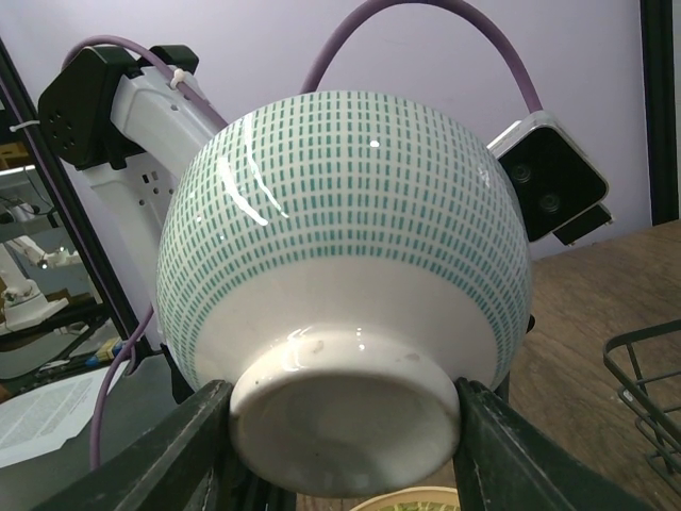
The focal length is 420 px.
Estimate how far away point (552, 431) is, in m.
0.379
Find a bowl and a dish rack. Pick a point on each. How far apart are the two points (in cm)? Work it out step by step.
Bowl: pixel (344, 260), depth ~ 7.8 cm
Dish rack: pixel (658, 415), depth ~ 24.4 cm
Gap across the image ~ 21.1 cm
Depth gap = 24.4 - 7.8 = 16.6 cm
Distance = sqrt(gap across the image**2 + depth gap**2) = sqrt(21.1**2 + 16.6**2) = 26.8 cm
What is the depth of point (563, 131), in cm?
16.4
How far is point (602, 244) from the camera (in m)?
0.704
